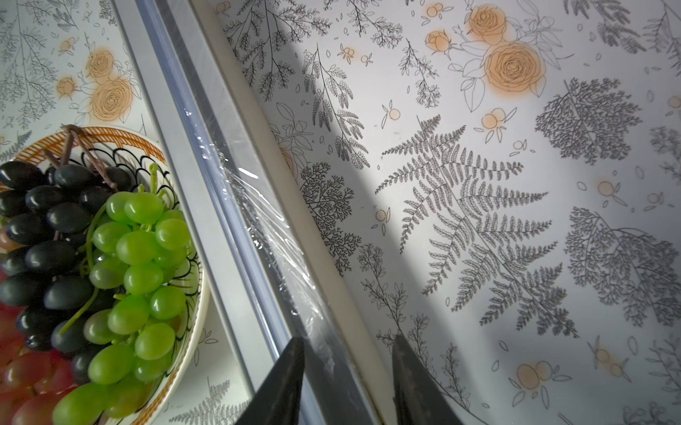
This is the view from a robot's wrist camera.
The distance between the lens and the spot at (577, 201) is 15 centimeters.
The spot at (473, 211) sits 16 centimeters from the camera.
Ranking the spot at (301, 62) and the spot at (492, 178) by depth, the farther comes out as the spot at (301, 62).
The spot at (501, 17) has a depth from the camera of 18 centimeters.
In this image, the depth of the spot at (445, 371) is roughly 15 centimeters.
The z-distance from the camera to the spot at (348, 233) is 17 centimeters.
